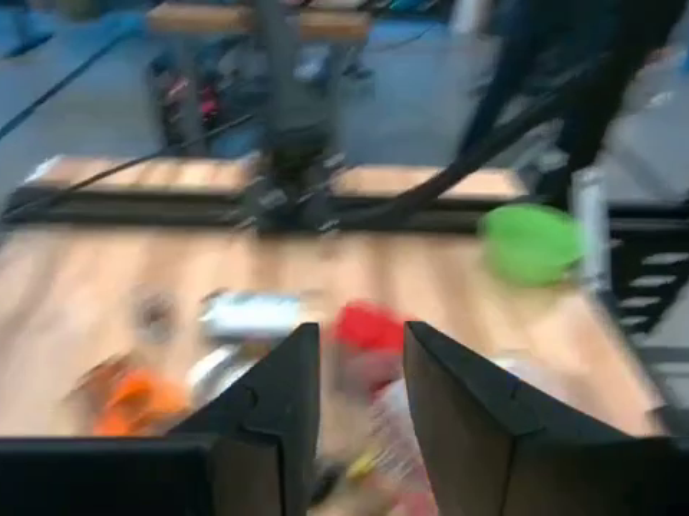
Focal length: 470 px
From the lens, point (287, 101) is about 52.6 centimetres away.
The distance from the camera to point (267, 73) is 52.9 centimetres.
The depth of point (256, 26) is 53.0 centimetres.
